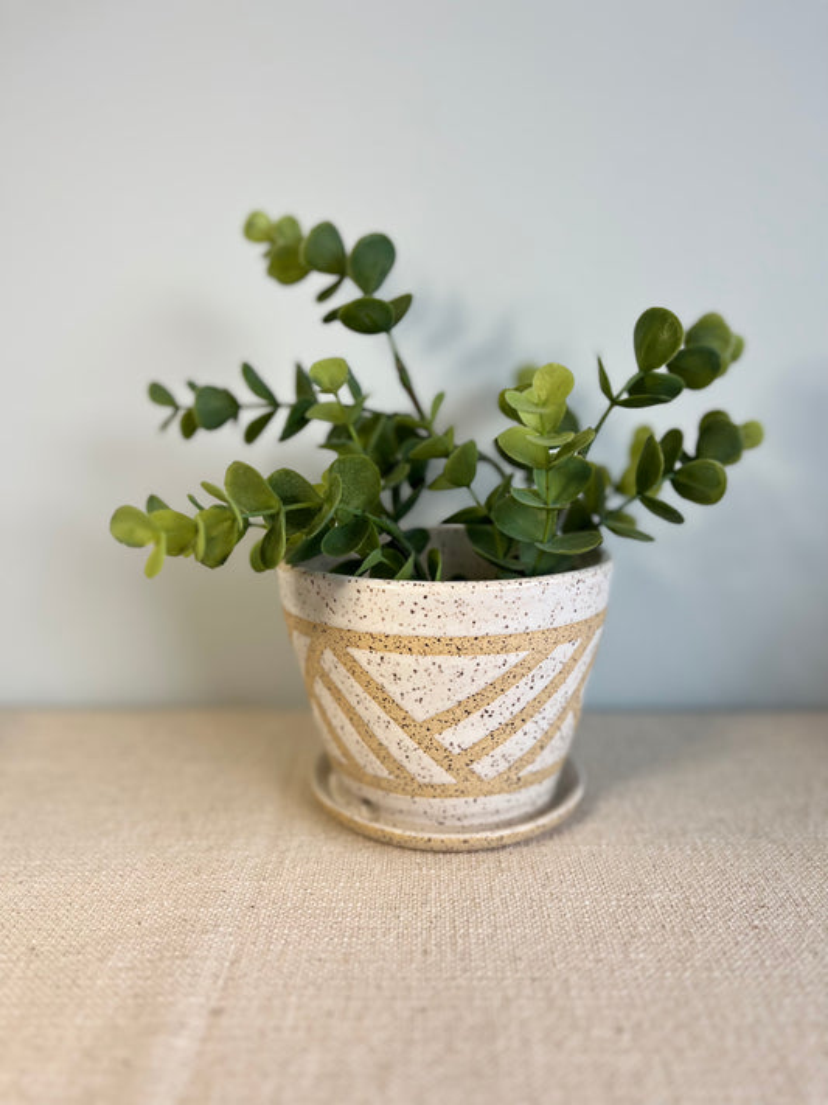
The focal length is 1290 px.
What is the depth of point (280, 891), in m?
0.486
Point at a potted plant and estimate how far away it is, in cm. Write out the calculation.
Pixel: (455, 589)
Edges: (381, 235), (455, 846)
Apparent size = √((455 - 381)² + (846 - 235)²) = 615 px
Real size ≈ 23.8 cm
Distance from the camera = focal length × real size / apparent size = 1290 × 23.8 / 615 = 49.9 cm
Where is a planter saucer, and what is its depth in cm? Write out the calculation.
Pixel: (459, 835)
Edges: (334, 816), (567, 816)
Apparent size = 567 - 334 = 233 px
Real size ≈ 9.3 cm
Distance from the camera = focal length × real size / apparent size = 1290 × 9.3 / 233 = 51.5 cm
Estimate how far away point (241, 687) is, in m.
0.670
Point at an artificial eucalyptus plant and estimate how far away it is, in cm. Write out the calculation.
Pixel: (427, 449)
Edges: (115, 515), (758, 435)
Apparent size = √((758 - 115)² + (515 - 435)²) = 648 px
Real size ≈ 25.2 cm
Distance from the camera = focal length × real size / apparent size = 1290 × 25.2 / 648 = 50.2 cm
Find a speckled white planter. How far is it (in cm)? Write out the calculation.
Pixel: (446, 695)
Edges: (313, 704), (583, 686)
Apparent size = √((583 - 313)² + (704 - 686)²) = 271 px
Real size ≈ 10.4 cm
Distance from the camera = focal length × real size / apparent size = 1290 × 10.4 / 271 = 49.5 cm
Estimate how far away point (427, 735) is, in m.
0.490
